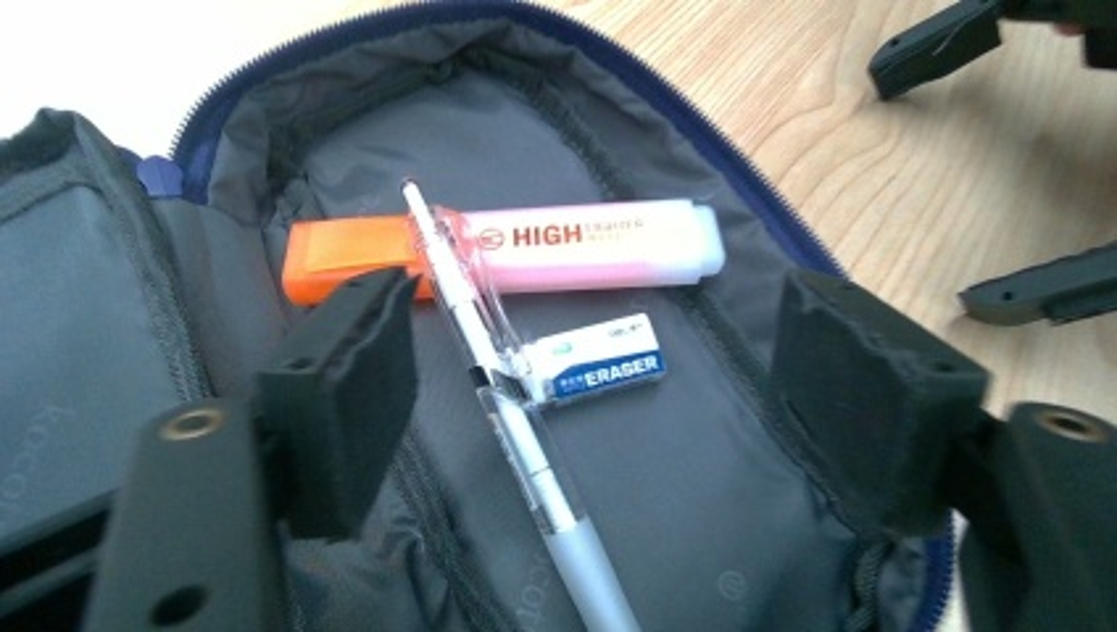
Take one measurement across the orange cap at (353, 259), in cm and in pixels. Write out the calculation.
Physical size: about 3.5 cm
Edge pixels: (287, 264), (418, 255)
Size in the image = sqrt((418 - 287)^2 + (264 - 255)^2) = 131 px
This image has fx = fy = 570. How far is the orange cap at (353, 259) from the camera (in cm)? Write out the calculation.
Distance from the camera = focal length * physical size / size in the image = 570 * 3.5 / 131 = 15.2 cm
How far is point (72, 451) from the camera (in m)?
0.123
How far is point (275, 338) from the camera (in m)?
0.152
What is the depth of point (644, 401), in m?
0.159
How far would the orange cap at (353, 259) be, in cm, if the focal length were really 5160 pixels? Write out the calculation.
Distance from the camera = focal length * physical size / size in the image = 5160 * 3.5 / 131 = 137.9 cm
